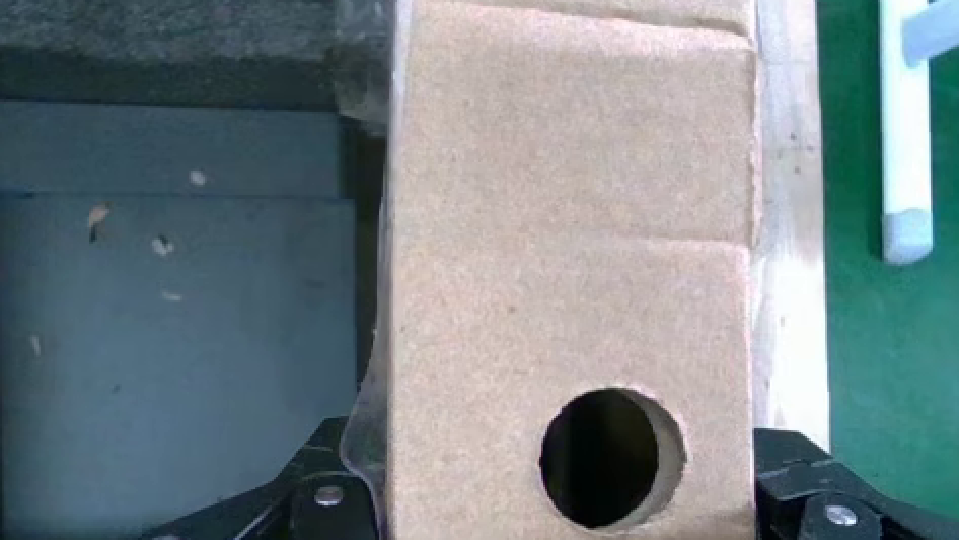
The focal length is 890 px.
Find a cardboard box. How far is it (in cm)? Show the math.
Pixel: (574, 177)
Edge pixels: (388, 328), (749, 329)
Apparent size = √((749 - 388)² + (329 - 328)²) = 361 px
True size ≈ 4.9 cm
Distance = focal length · true size / apparent size = 890 · 4.9 / 361 = 12.1 cm
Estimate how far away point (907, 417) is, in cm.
131.5
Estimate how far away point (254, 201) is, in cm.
42.0
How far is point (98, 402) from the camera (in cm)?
41.6
